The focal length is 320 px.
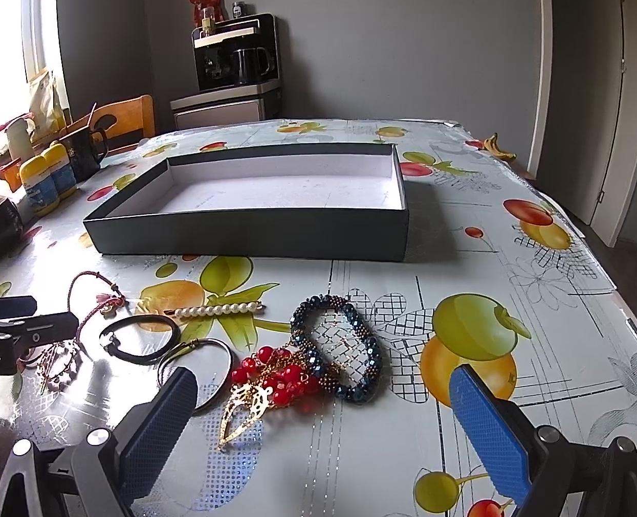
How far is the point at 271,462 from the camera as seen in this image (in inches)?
4.50

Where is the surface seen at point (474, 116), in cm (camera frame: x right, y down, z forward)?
(74.9, -70.7, 128.9)

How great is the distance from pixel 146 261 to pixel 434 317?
0.239 metres

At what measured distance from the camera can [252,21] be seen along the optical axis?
1097mm

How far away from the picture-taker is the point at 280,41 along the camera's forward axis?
3.989 ft

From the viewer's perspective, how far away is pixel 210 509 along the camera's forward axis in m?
0.094

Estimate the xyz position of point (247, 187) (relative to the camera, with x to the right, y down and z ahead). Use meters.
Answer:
(-0.081, -0.082, 0.352)

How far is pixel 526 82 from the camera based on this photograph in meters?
1.122

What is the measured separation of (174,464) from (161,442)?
58 millimetres

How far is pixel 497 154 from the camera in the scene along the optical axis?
1046 millimetres

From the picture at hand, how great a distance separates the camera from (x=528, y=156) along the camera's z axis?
4.415 feet

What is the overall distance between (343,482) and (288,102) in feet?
5.077

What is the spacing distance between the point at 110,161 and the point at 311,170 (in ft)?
1.933

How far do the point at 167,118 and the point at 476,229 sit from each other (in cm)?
168.9

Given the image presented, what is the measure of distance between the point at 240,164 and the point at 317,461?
344 mm

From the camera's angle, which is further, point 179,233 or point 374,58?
point 374,58

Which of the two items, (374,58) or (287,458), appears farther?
(374,58)

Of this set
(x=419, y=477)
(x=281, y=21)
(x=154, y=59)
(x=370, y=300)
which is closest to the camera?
(x=419, y=477)

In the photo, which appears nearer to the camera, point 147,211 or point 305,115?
point 147,211

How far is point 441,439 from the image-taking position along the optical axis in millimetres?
116

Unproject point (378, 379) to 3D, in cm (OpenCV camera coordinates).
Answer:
(3.0, 6.0, 14.7)

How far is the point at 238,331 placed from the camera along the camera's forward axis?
18.0 centimetres

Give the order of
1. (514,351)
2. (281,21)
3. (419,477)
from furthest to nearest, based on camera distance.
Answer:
1. (281,21)
2. (514,351)
3. (419,477)
